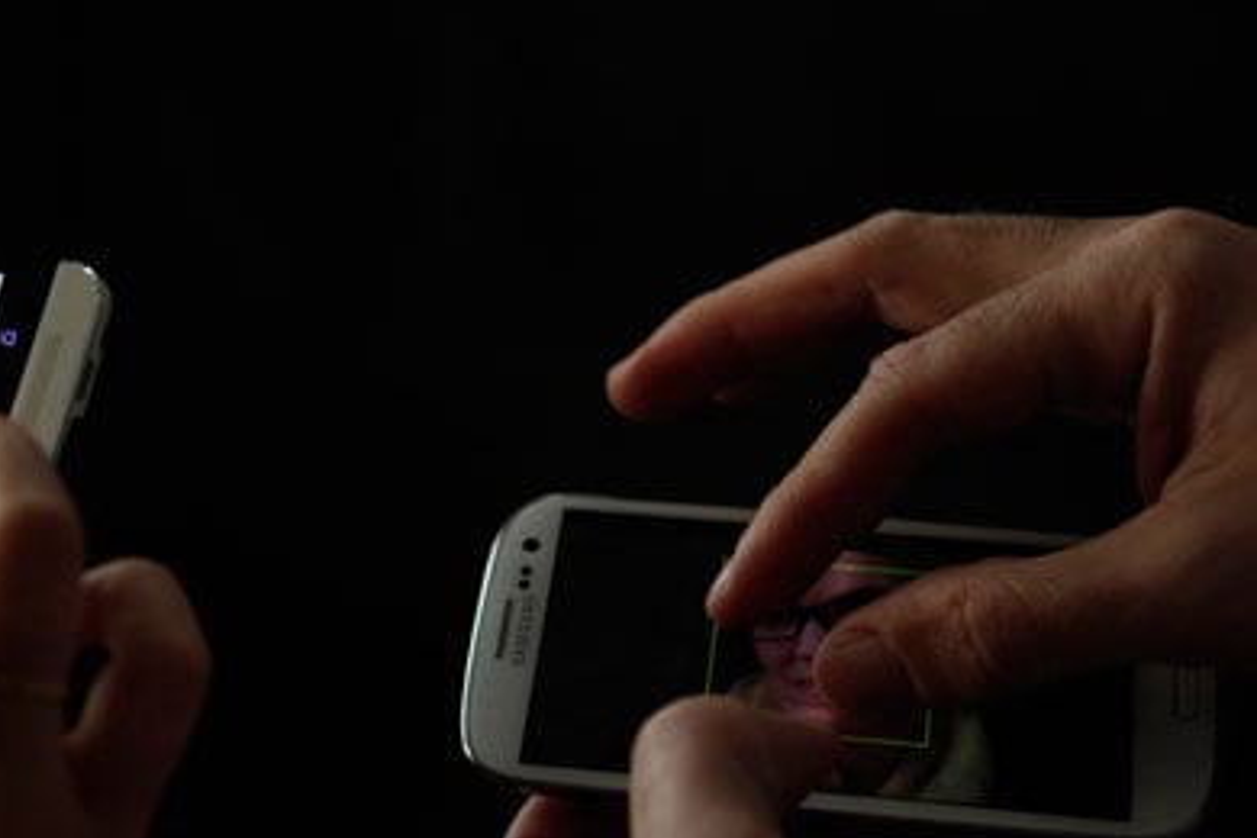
How far is the white smartphone located at [655, 643] from where the picture was taken?
Around 493 mm.
Estimate the camera's range to point [11, 159].
Around 584 mm.
Measure point [169, 404] to point [1226, 4], straight line.
Around 236 mm.
